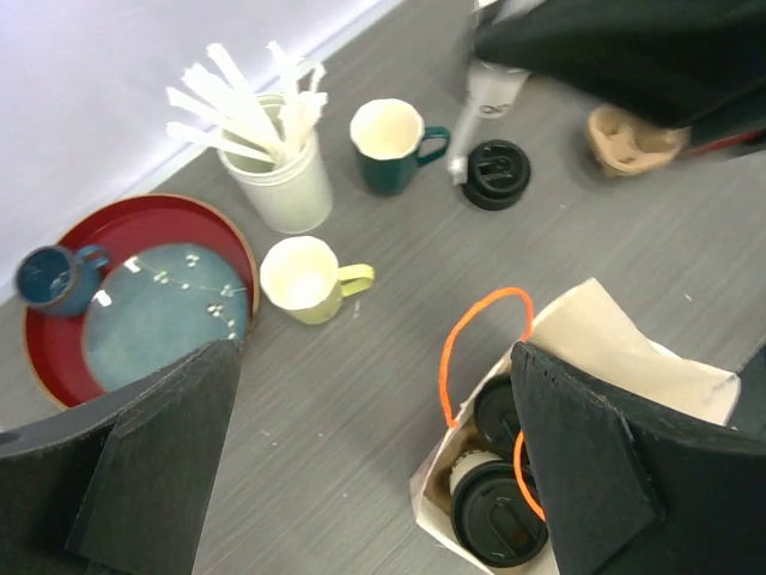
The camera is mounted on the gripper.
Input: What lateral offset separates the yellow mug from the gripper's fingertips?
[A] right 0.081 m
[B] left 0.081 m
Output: [B] left 0.081 m
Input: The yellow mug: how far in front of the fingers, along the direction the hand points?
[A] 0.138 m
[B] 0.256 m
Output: [B] 0.256 m
